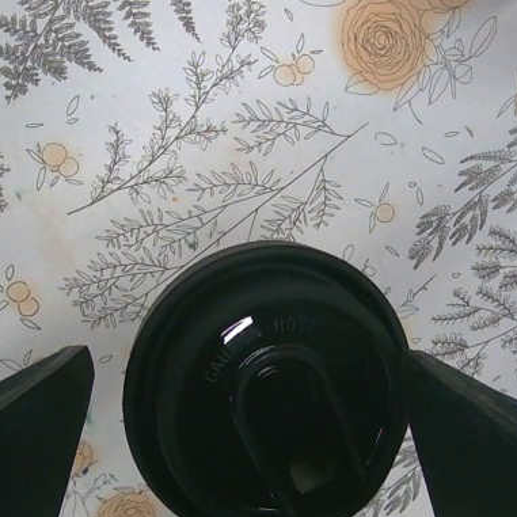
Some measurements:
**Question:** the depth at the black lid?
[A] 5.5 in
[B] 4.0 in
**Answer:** [A]

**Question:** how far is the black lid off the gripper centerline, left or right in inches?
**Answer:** Right 0.2 in.

